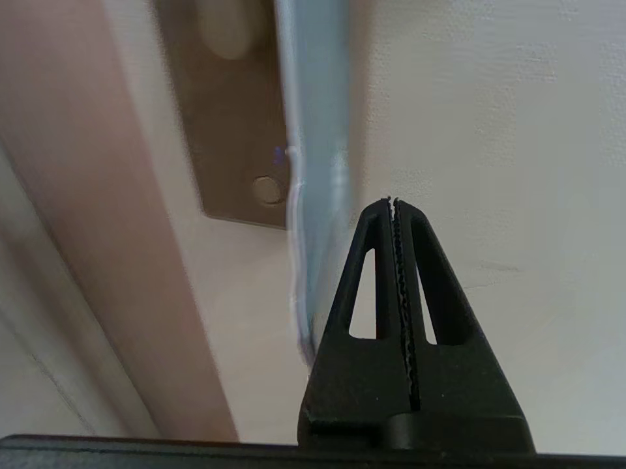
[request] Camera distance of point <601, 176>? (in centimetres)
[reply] 15.8 cm.
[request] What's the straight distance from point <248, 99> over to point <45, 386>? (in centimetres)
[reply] 57.9 cm.
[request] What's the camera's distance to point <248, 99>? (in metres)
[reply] 0.168 m.
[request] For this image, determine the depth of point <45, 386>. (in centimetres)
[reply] 57.8 cm.
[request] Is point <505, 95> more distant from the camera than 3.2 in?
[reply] Yes.
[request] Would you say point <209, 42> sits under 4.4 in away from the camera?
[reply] No.
